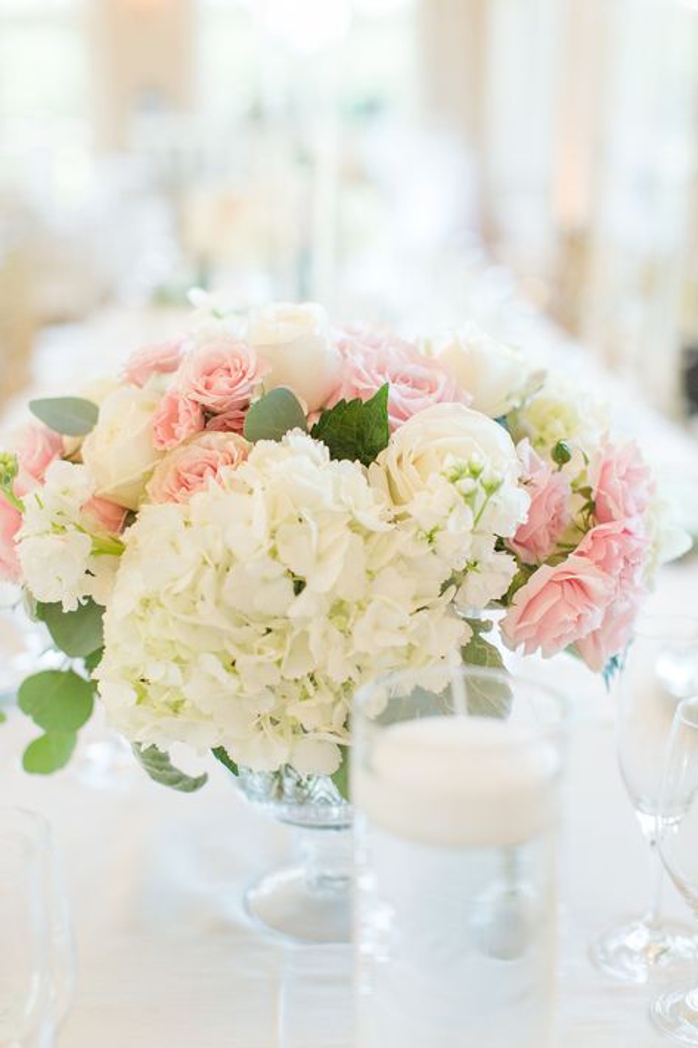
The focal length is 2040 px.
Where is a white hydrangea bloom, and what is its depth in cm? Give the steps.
Position in the image: (270, 610)
Opposite edges: (105, 698), (418, 533)
Size in the image = √((418 − 105)² + (698 − 533)²) = 354 px
Real size ≈ 15.6 cm
Distance from the camera = focal length × real size ÷ size in the image = 2040 × 15.6 ÷ 354 = 89.9 cm
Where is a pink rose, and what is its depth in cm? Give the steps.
Position in the image: (394, 371)
Opposite edges: (338, 347), (468, 402)
Size in the image = √((468 − 338)² + (402 − 347)²) = 141 px
Real size ≈ 6.8 cm
Distance from the camera = focal length × real size ÷ size in the image = 2040 × 6.8 ÷ 141 = 98.4 cm
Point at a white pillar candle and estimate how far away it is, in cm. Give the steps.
Position in the image: (459, 781)
Opposite edges: (354, 780), (551, 783)
Size in the image = √((551 − 354)² + (783 − 780)²) = 197 px
Real size ≈ 7.3 cm
Distance from the camera = focal length × real size ÷ size in the image = 2040 × 7.3 ÷ 197 = 75.6 cm
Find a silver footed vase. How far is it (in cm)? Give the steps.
Position in the image: (315, 864)
Opposite edges: (292, 768), (313, 942)
Size in the image = √((313 − 292)² + (942 − 768)²) = 175 px
Real size ≈ 9.1 cm
Distance from the camera = focal length × real size ÷ size in the image = 2040 × 9.1 ÷ 175 = 106.1 cm
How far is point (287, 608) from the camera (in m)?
0.89
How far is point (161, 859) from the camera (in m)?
1.13
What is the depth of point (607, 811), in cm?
119.0
